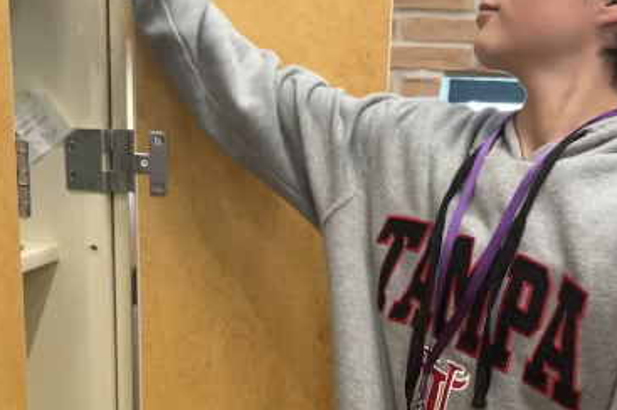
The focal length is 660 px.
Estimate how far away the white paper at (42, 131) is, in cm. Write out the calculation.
Opposite edges: (18, 93), (56, 145)
Physical size: about 10.0 cm
Size in the image = sqrt((56 - 18)^2 + (145 - 93)^2) = 64 px
Depth = focal length * physical size / size in the image = 660 * 10.0 / 64 = 103.1 cm
